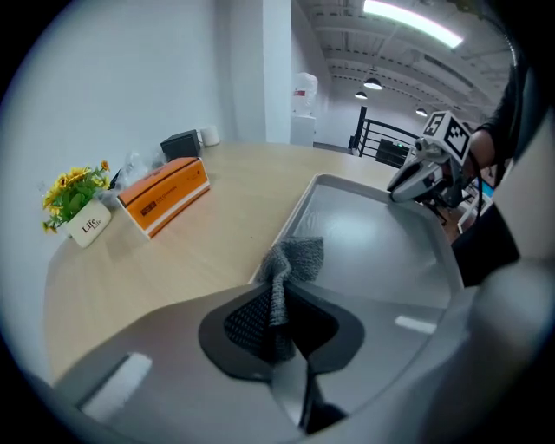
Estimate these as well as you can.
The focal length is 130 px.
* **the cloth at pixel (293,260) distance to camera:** 0.116 m
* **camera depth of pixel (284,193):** 0.249 m
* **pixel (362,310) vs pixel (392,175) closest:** pixel (362,310)
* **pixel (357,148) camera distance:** 2.939 m
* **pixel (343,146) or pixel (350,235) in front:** pixel (350,235)
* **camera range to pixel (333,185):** 0.235 m
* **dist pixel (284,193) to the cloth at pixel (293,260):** 0.159 m
